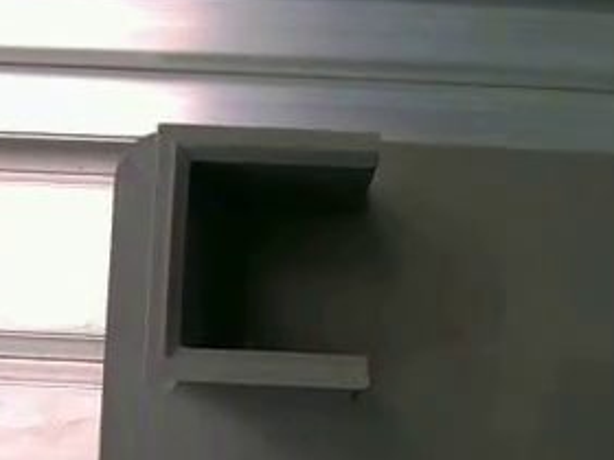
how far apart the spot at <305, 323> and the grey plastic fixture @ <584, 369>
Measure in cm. Roughly 5cm
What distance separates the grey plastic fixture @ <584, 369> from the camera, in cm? Roughly 16cm
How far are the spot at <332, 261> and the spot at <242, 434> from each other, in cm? Roughly 4cm
